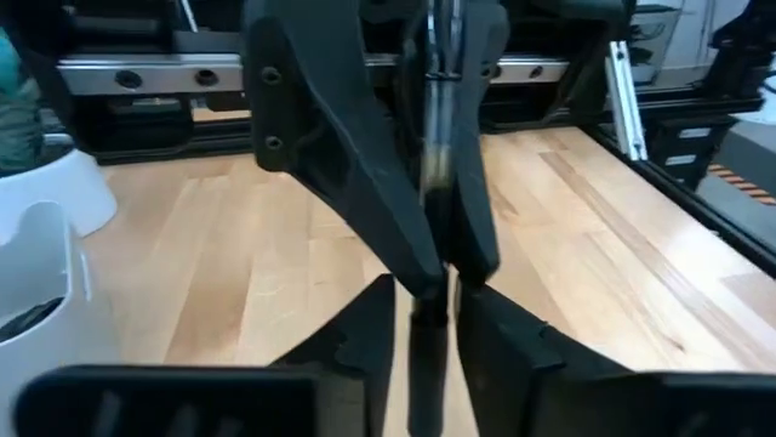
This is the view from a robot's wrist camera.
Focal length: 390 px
How far must the fingertips go to be at the white bin located at column 44, row 267 in cm? Answer: The white bin located at column 44, row 267 sits 31.4cm from the gripper's fingertips.
